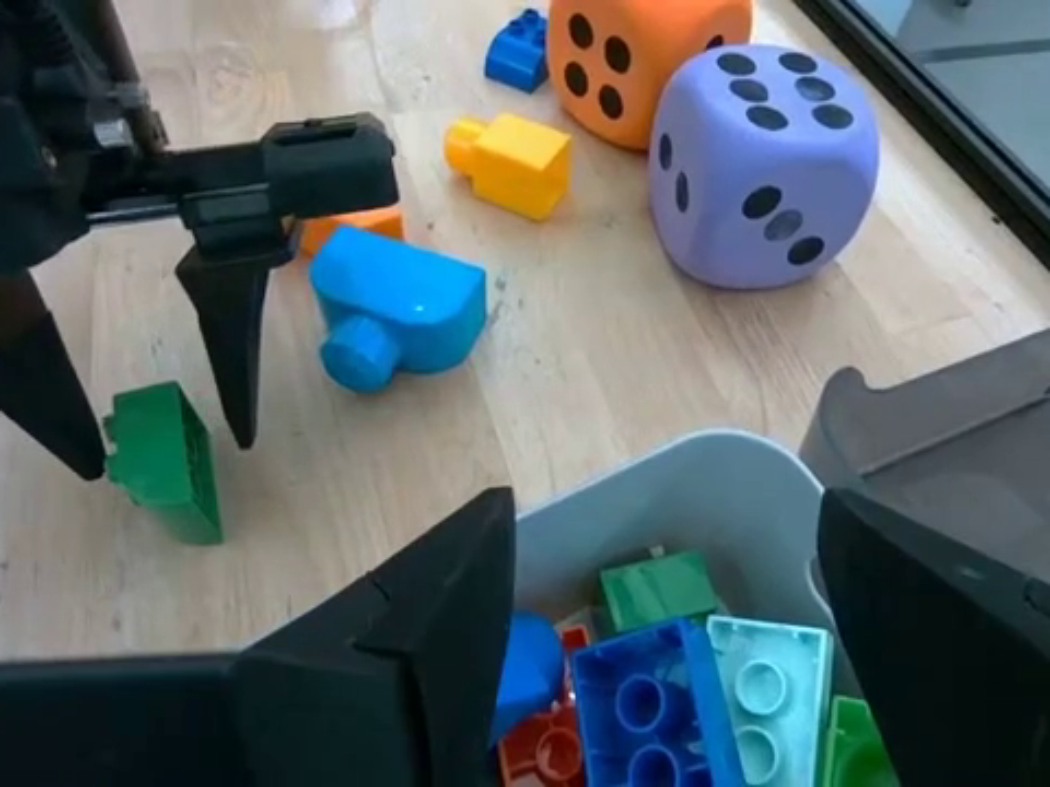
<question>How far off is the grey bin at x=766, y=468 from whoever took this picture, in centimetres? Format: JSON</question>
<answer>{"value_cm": 19.2}</answer>
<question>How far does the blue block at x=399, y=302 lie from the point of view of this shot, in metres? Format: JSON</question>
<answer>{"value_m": 0.261}</answer>
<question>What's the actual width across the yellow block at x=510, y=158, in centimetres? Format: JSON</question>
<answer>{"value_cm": 4.2}</answer>
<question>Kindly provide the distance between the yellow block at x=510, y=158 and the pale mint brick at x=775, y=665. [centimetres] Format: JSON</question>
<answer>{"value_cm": 24.1}</answer>
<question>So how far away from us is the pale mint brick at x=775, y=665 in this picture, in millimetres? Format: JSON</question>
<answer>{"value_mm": 174}</answer>
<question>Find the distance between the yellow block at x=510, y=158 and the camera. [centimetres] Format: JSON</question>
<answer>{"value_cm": 31.8}</answer>
